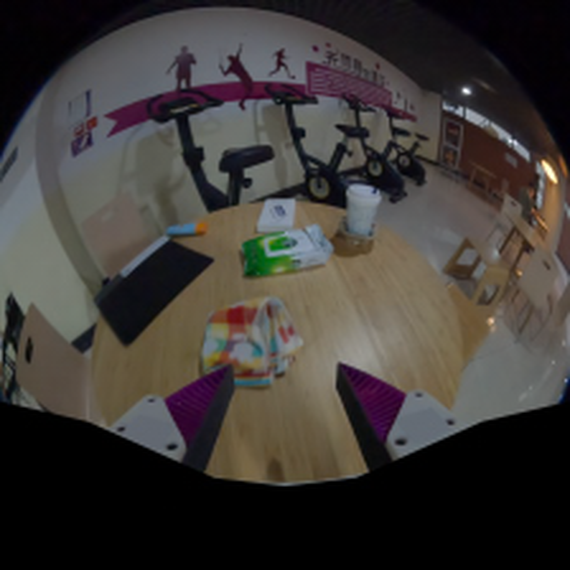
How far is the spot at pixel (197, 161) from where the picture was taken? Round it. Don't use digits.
one hundred twenty-eight centimetres
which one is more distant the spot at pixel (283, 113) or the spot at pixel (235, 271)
the spot at pixel (283, 113)
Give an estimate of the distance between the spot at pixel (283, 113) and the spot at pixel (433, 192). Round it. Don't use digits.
three hundred fifteen centimetres
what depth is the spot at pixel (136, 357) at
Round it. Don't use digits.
thirty-six centimetres
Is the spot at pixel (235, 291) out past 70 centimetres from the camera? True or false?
false
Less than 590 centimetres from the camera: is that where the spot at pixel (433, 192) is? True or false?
true
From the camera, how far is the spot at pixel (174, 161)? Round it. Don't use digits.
one hundred fifty-four centimetres
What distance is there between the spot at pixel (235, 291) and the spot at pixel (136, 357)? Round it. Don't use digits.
twenty-seven centimetres
